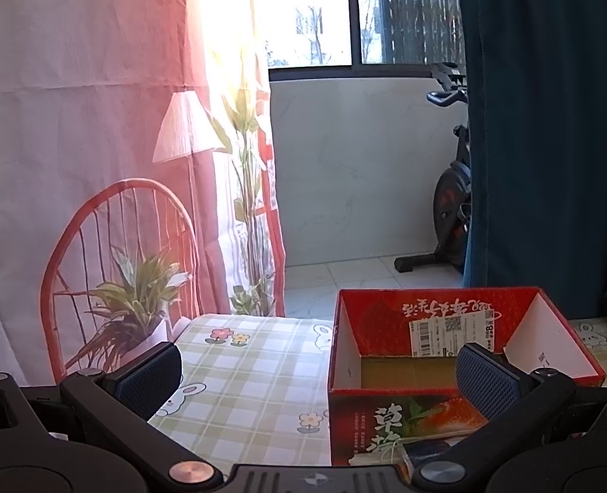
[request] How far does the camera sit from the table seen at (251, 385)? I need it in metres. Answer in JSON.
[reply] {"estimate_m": 0.602}
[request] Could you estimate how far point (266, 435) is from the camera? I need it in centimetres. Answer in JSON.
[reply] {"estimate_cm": 50.4}
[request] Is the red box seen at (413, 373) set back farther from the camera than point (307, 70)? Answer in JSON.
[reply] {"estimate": false}
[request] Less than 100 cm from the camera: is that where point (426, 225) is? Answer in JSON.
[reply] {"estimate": false}
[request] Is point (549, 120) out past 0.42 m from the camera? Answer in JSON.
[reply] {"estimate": true}
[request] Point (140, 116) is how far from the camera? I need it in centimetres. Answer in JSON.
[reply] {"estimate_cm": 60.6}
